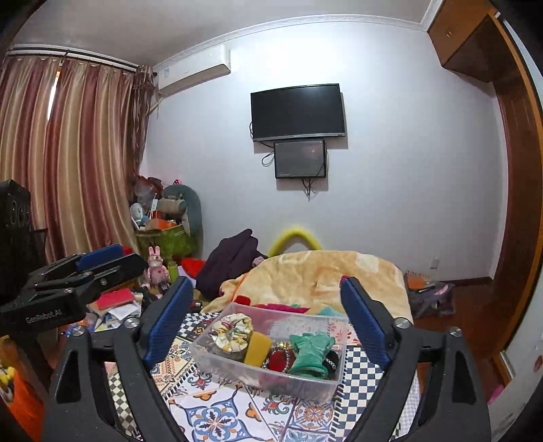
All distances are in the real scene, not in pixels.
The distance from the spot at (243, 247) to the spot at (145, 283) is sixty-nine centimetres.
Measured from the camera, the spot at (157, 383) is twenty-eight centimetres away.
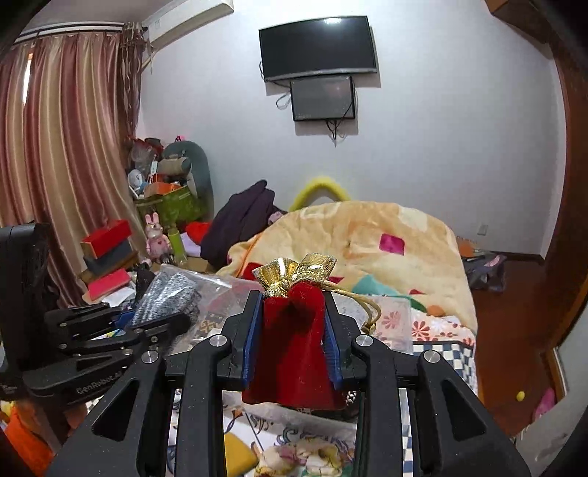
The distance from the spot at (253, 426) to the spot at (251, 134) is one hundred sixty-five centimetres.
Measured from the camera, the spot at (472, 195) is one hundred eighteen centimetres away.
